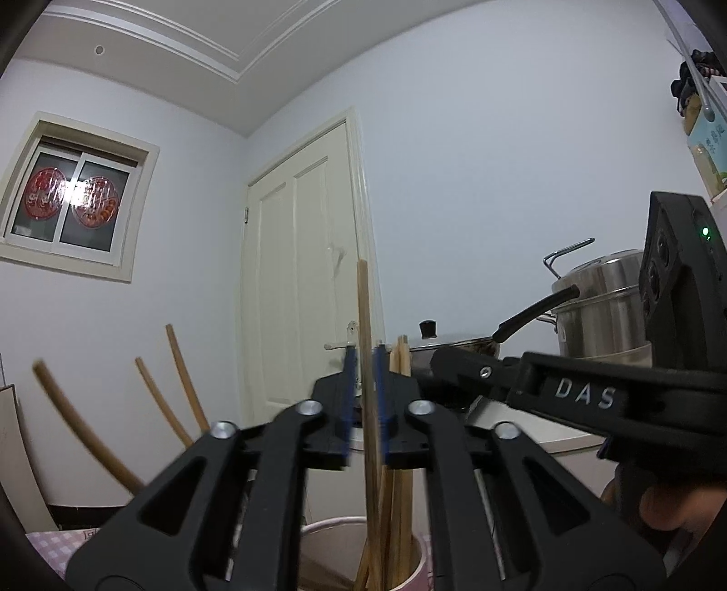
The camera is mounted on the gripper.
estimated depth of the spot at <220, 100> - 1.430 meters
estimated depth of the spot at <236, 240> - 1.643 meters
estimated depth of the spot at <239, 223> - 1.669 meters
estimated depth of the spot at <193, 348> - 1.264 meters
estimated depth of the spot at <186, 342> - 1.242 meters
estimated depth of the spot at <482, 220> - 0.823 meters
